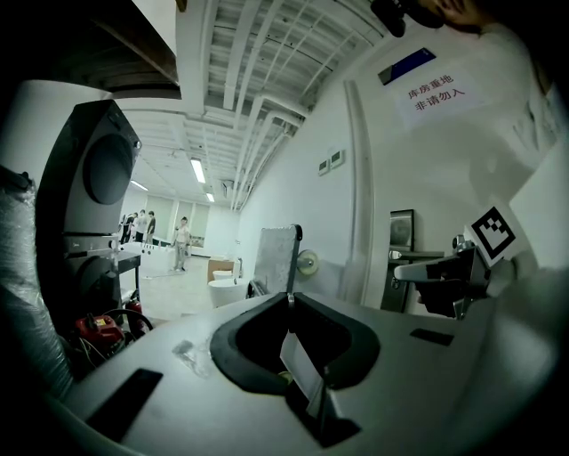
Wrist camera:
Is the spot at pixel (268, 218) out past 2.9 m from the camera? Answer: no
Which of the spot at pixel (357, 183) or the spot at pixel (175, 290) is the shorter distance from the camera? Tell me briefly. Answer: the spot at pixel (357, 183)
Work out how far the spot at pixel (287, 207) is from the spot at pixel (175, 290). In m, please. Tell me briefly. Answer: Roughly 2.78 m.
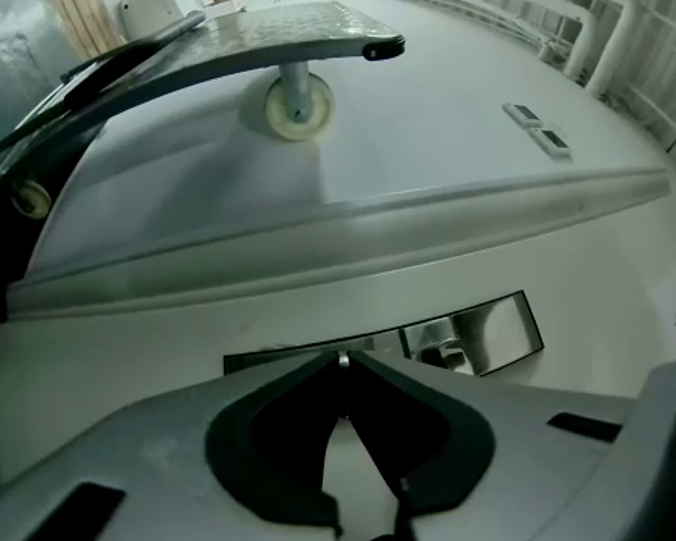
Is the spot at pixel (329, 139) out past 0.2 m from the camera? Answer: yes
Which of the spot at pixel (346, 41) or the spot at pixel (280, 66) is the shorter distance from the camera? Tell me briefly. Answer: the spot at pixel (346, 41)
Work out how far the spot at pixel (338, 105) is from the spot at pixel (280, 66). In m, please. Tell me briefly. Answer: Roughly 0.23 m.
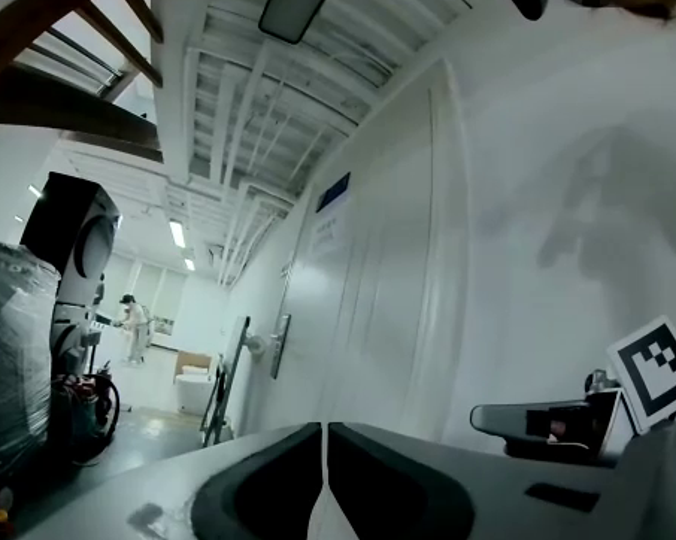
Is the spot at pixel (306, 185) out past 1 m from the camera? Answer: yes
Which of the spot at pixel (230, 257) or the spot at pixel (349, 224) is the shorter distance from the camera? Tell me briefly. Answer: the spot at pixel (349, 224)
Work out how far the spot at pixel (458, 233) is from the spot at pixel (230, 257). In m, please. Tell me briefly. Answer: Roughly 4.17 m.
